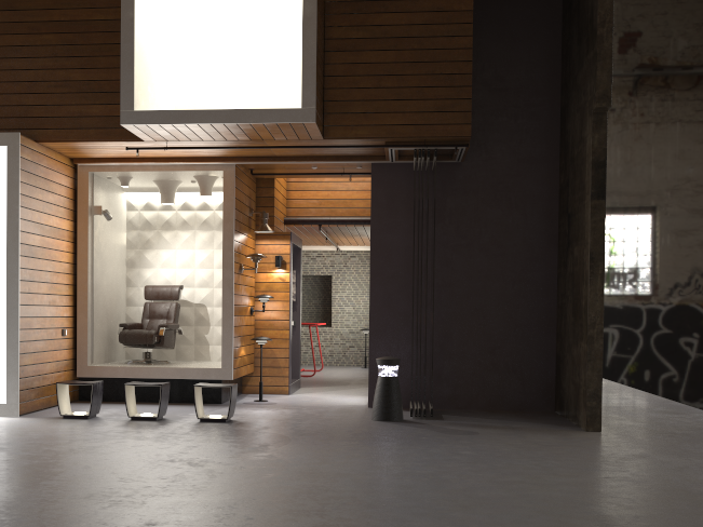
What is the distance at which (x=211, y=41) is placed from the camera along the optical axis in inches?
454

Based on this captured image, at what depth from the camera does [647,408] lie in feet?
40.3

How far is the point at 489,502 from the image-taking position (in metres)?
5.89

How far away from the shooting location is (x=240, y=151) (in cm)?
1139

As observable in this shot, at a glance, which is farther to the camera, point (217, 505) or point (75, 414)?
point (75, 414)

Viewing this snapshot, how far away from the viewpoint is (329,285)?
22.3m

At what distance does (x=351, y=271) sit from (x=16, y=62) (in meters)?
11.5

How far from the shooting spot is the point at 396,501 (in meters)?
5.86

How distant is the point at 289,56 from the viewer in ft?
37.6

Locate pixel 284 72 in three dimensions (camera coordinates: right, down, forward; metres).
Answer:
(-0.80, -2.23, 11.45)

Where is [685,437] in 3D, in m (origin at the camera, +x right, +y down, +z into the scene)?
(3.21, 1.69, 9.33)

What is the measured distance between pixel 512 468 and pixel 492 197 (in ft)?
17.0

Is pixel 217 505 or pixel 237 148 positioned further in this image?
pixel 237 148

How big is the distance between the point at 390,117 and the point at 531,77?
7.56 feet

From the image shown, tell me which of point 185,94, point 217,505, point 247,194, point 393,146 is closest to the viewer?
point 217,505

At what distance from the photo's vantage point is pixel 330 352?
21.3 metres

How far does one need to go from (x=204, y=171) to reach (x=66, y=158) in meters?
1.70

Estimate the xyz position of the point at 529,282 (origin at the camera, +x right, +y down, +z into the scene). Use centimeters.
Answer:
(216, 24, 1179)

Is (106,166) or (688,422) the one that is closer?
(688,422)

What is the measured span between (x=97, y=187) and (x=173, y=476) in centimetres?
663

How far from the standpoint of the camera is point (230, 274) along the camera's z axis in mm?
11842

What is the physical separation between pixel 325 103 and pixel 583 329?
3.67 metres

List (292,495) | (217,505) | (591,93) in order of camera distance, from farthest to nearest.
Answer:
(591,93) → (292,495) → (217,505)
